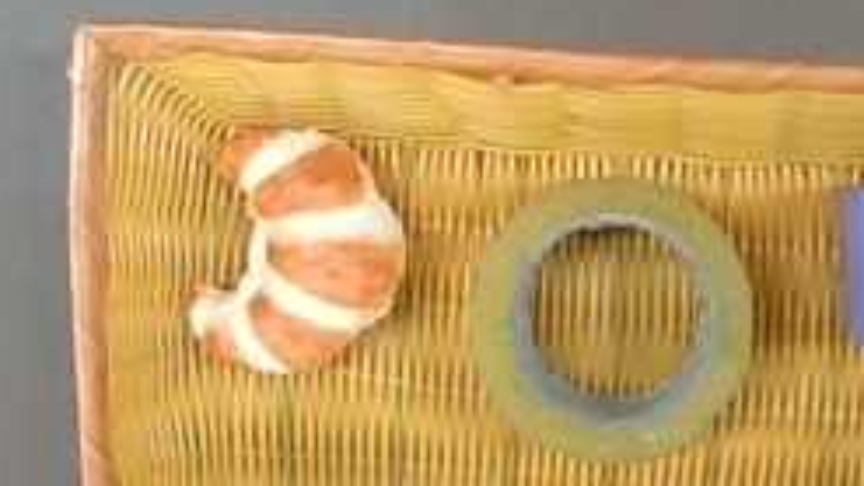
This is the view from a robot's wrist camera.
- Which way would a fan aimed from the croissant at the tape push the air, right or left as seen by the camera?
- Right
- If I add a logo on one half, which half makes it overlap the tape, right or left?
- Right
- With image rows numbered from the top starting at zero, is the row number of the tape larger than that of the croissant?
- Yes
